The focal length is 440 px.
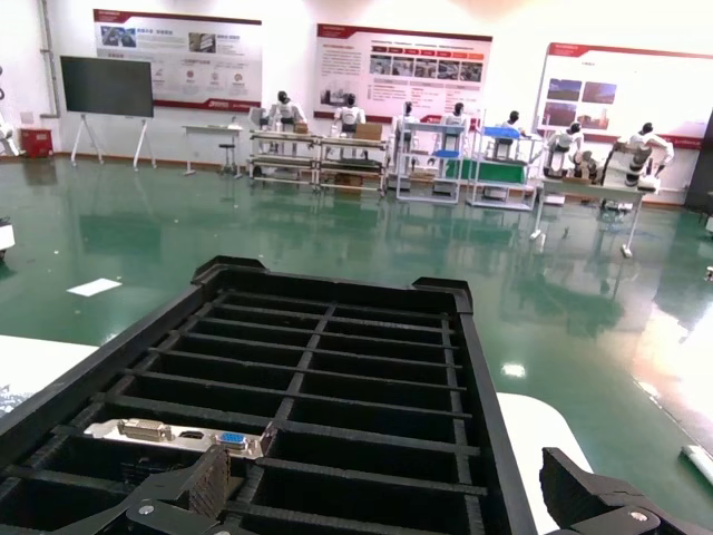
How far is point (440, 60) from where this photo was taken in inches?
230.83

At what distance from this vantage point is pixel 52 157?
6.437 metres

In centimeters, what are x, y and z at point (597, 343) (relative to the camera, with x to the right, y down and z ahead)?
(140.0, 43.1, 254.0)

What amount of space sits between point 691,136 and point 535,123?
2064 millimetres

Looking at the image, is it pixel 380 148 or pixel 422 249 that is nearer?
pixel 422 249

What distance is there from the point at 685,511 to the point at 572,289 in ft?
6.926

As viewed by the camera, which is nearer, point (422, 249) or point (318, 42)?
point (422, 249)

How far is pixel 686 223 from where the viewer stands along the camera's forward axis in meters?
5.803

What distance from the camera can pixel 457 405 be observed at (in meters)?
0.380

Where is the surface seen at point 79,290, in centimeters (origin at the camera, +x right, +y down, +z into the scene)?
(-167.5, 12.0, 259.4)

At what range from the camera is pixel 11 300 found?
2393mm

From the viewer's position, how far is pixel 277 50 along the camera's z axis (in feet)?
19.610

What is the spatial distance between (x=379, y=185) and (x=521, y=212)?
1.945 meters

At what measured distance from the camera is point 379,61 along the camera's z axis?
591.7 centimetres

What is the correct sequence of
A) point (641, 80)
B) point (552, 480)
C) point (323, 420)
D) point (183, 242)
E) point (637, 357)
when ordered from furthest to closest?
point (641, 80) → point (183, 242) → point (637, 357) → point (323, 420) → point (552, 480)

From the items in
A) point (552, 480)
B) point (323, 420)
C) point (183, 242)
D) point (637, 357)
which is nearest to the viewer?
point (552, 480)

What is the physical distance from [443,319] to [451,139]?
5.646 meters

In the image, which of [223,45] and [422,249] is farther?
[223,45]

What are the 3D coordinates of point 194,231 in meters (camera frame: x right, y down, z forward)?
(-1.466, -0.348, 3.885)

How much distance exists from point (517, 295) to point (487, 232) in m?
1.743

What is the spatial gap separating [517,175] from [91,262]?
4.824m

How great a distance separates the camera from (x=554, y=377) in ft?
7.099

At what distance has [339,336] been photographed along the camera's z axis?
0.480 m
